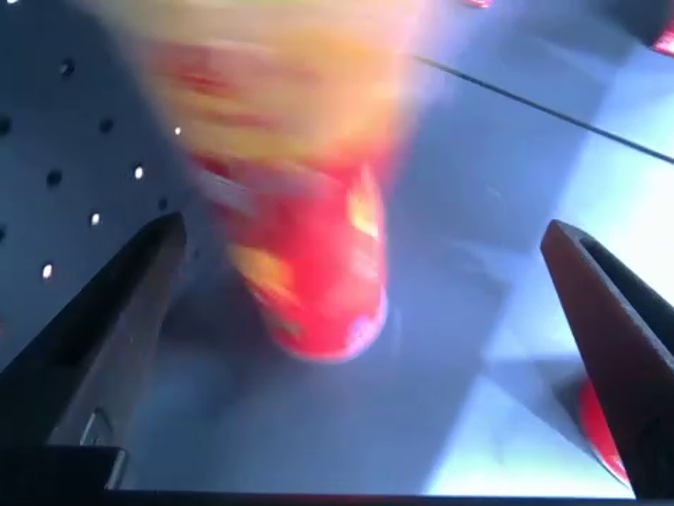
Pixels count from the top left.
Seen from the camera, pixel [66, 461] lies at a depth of 6.1 cm.
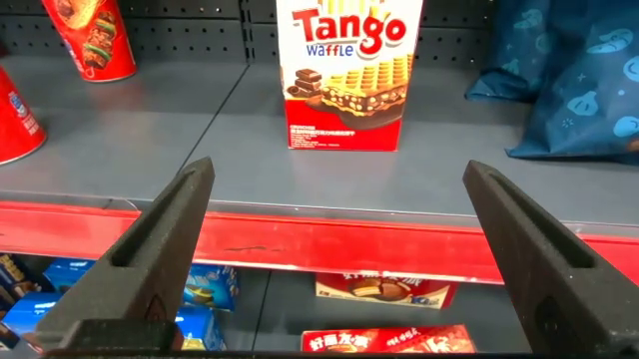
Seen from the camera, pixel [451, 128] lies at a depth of 34.5 cm.
